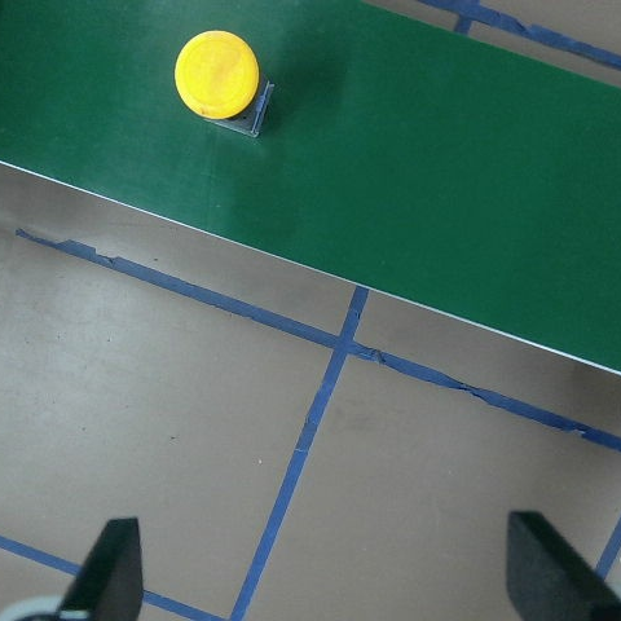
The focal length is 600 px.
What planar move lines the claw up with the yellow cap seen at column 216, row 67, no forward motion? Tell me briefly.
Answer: 4.1 cm left and 16.0 cm up.
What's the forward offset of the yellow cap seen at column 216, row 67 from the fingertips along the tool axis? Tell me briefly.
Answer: 14.9 cm more.
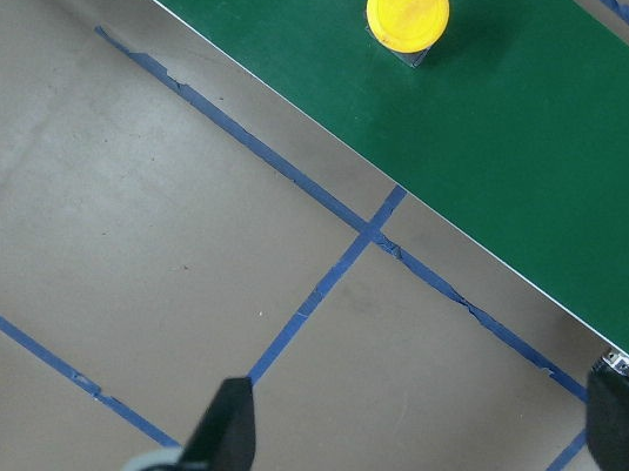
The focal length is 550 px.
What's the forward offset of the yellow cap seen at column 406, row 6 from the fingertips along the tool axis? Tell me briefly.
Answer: 11.3 cm more.
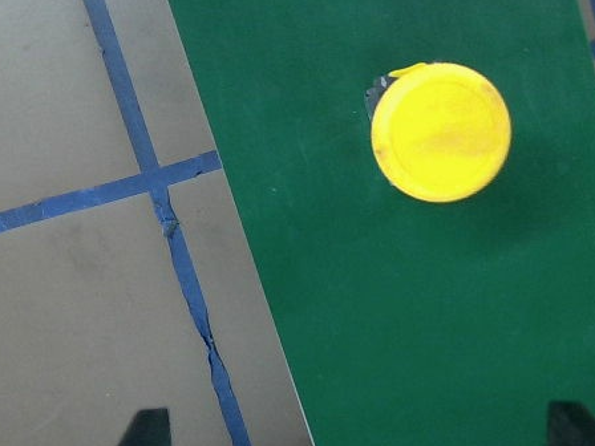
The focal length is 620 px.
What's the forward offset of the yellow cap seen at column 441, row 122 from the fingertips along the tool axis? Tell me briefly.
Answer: 2.6 cm more.
